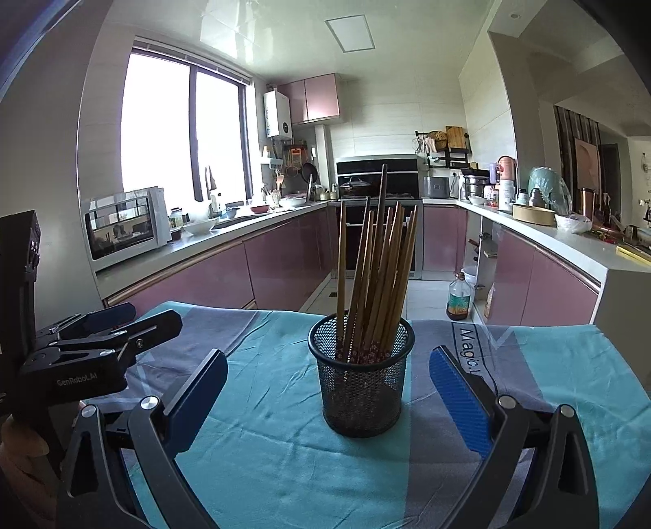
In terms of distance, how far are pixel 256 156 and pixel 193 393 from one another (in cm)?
245.5

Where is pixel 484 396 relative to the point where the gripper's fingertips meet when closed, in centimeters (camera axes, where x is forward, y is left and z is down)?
(-6.0, -5.5, 0.4)

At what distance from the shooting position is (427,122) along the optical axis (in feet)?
7.09

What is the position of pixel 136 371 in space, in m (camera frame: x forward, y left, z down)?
(0.287, 0.296, 0.140)

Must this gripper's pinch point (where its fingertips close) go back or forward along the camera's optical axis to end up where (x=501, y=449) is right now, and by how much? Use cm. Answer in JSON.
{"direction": "back", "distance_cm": 8.6}

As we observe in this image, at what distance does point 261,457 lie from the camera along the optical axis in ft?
0.60

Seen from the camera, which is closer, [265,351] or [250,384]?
[250,384]

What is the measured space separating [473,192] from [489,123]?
0.67 m

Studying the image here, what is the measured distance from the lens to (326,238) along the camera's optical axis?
7.768ft

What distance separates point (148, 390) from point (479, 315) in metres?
1.71

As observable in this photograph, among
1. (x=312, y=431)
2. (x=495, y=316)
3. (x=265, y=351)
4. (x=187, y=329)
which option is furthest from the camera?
(x=495, y=316)

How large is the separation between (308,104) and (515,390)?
287.6cm

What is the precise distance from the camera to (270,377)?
292mm

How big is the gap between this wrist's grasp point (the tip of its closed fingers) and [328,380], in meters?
0.07

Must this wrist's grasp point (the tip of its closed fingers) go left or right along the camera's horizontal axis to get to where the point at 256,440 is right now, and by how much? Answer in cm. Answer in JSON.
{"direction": "left", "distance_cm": 7.0}

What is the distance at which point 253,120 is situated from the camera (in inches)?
77.52

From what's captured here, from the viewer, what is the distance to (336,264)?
249.5 cm

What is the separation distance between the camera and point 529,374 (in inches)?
8.62

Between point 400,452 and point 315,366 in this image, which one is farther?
point 315,366

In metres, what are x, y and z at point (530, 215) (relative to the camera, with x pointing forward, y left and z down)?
(0.739, -0.829, -0.272)

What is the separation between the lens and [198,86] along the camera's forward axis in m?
1.32

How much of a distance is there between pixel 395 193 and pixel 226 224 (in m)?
1.74

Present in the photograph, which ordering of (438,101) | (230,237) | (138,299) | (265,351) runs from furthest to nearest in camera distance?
(438,101) > (230,237) > (138,299) > (265,351)

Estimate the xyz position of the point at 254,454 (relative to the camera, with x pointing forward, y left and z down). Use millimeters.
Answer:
(186, 68, 161)

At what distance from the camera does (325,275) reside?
2384 mm

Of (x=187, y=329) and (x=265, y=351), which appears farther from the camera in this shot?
(x=187, y=329)

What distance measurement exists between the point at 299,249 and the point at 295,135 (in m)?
1.68
